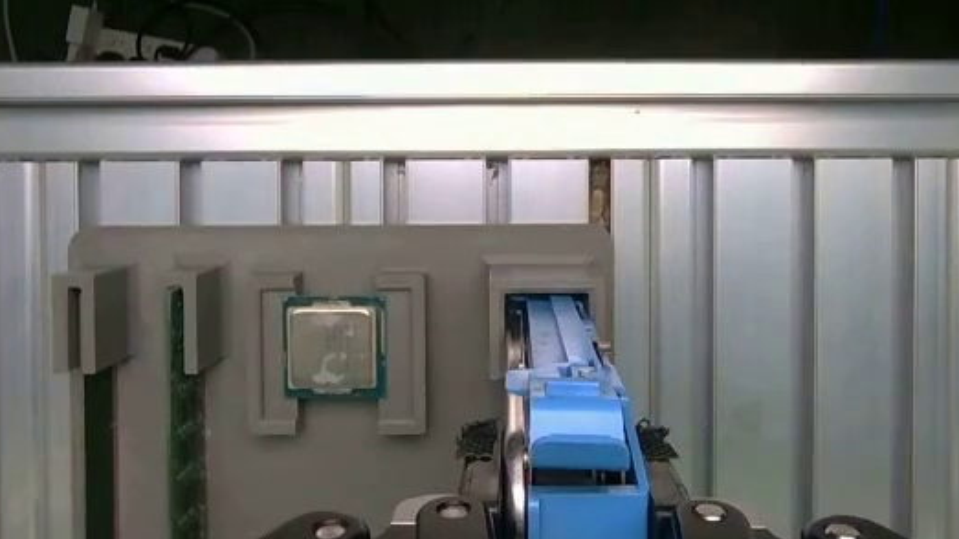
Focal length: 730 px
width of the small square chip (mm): 36
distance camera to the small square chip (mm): 259
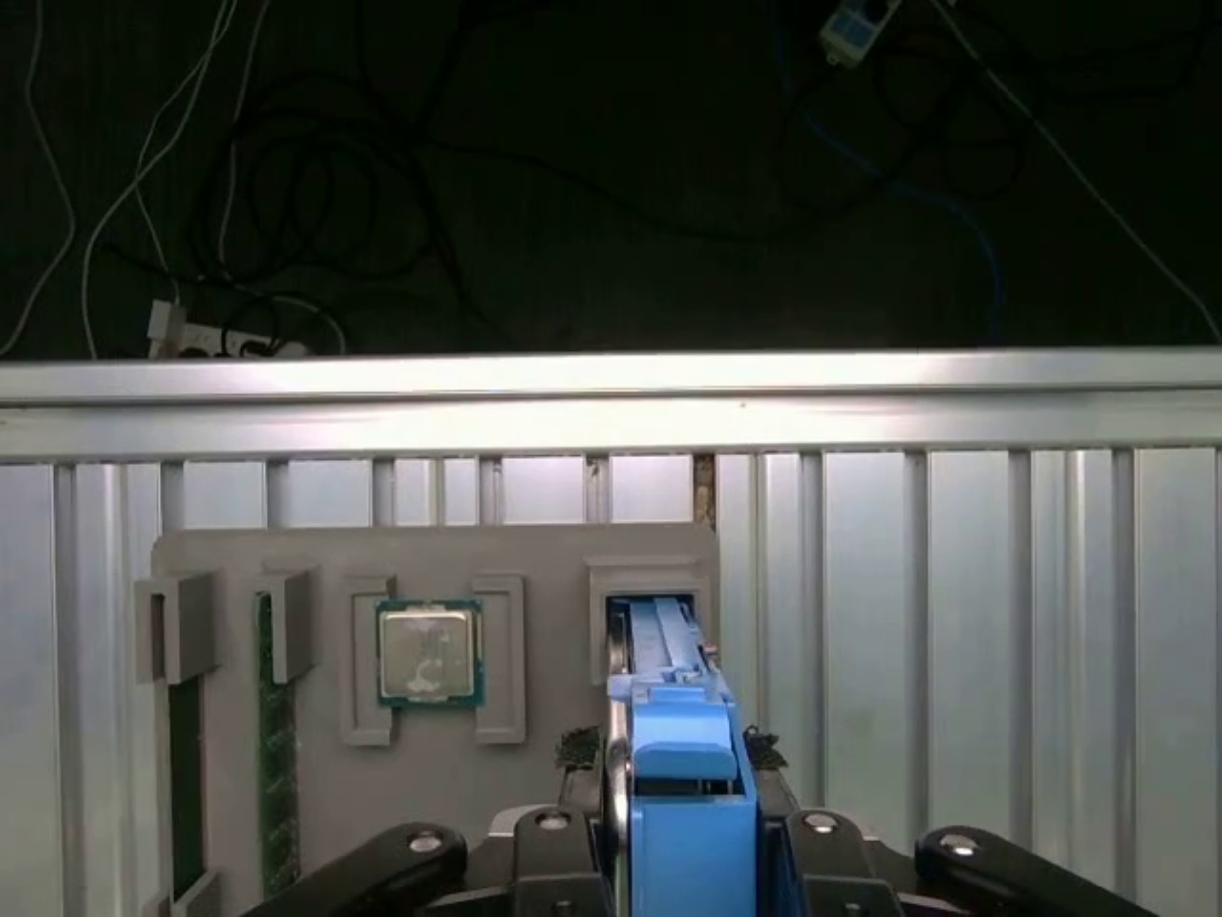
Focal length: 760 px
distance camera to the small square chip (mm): 260
